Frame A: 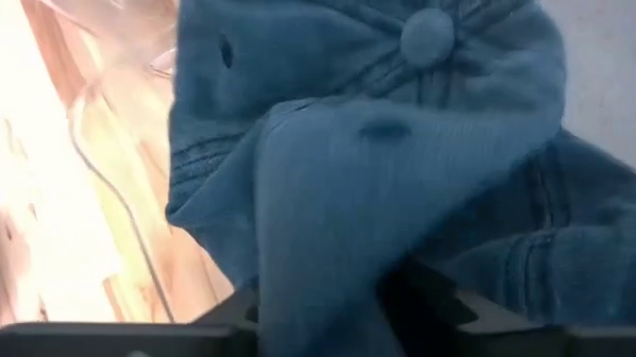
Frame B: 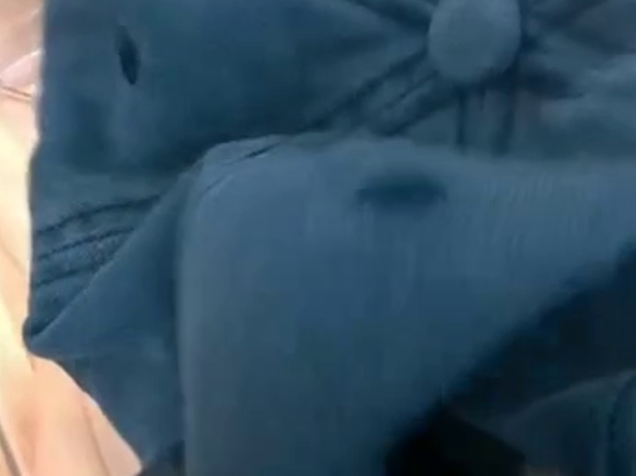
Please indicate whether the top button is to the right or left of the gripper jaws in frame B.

right

